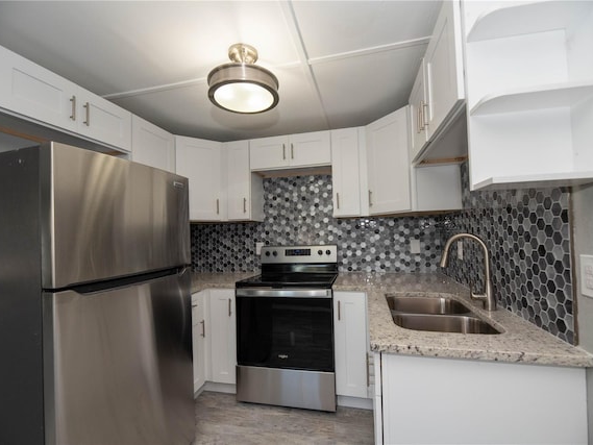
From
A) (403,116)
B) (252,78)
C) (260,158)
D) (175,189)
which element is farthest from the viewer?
(260,158)

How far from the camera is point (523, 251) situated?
1082 mm

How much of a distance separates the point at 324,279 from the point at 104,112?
1829 millimetres

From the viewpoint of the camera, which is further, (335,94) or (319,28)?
(335,94)

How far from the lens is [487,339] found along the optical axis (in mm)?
886

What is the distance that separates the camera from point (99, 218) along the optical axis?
1.04m

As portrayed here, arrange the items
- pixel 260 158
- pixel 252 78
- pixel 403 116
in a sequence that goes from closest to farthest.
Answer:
pixel 252 78 → pixel 403 116 → pixel 260 158

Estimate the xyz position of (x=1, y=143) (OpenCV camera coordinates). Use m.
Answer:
(-1.58, -0.43, 1.45)

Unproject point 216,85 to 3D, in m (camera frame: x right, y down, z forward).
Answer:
(-0.37, -0.63, 1.22)

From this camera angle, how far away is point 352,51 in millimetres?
1357

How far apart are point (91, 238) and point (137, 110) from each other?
1.35 m

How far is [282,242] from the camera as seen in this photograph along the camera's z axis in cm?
260

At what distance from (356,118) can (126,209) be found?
69.6 inches

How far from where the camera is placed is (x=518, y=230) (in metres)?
1.12

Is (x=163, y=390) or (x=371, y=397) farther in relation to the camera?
(x=371, y=397)

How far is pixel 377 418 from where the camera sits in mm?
920

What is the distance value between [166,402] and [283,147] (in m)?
1.91

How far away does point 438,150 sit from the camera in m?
1.40

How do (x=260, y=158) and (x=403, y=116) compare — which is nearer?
(x=403, y=116)

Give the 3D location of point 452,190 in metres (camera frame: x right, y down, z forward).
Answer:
(1.08, -0.22, 1.77)

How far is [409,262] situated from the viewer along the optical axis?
230 cm

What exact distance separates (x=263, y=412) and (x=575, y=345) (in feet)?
5.97

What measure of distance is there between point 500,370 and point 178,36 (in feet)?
6.05
